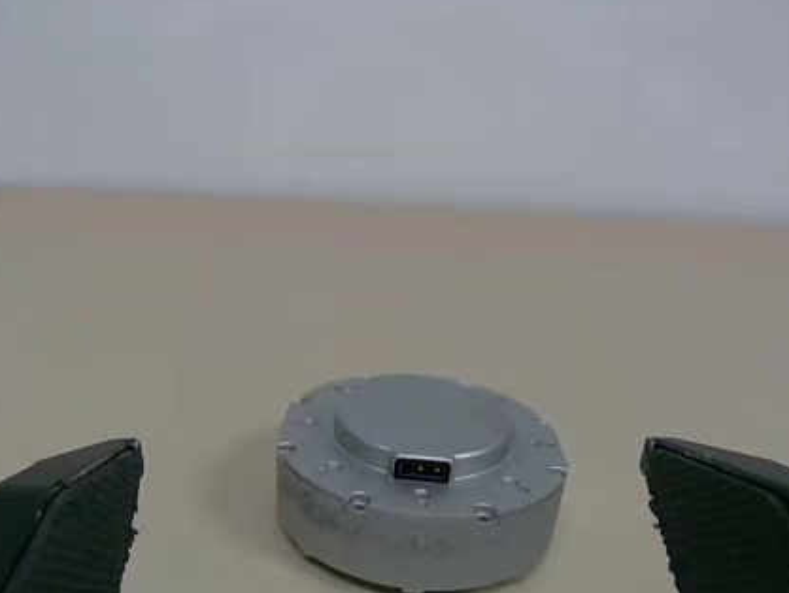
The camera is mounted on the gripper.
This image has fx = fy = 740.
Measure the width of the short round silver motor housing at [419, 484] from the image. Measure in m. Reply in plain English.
The estimated width of the short round silver motor housing at [419, 484] is 0.081 m.
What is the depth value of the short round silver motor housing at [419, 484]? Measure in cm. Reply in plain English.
From the viewpoint of this photo, the short round silver motor housing at [419, 484] is 20.6 cm away.
